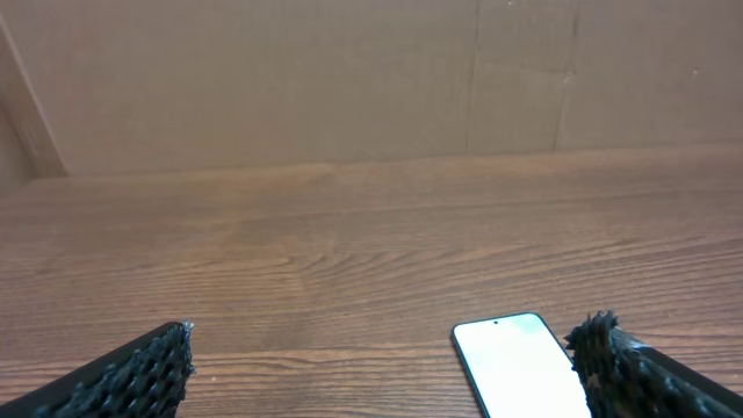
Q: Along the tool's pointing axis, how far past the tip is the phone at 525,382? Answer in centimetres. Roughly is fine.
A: 11 cm from the fingertips.
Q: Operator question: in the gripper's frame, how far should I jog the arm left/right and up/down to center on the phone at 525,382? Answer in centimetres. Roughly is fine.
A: Move the gripper 11 cm right and 15 cm down.
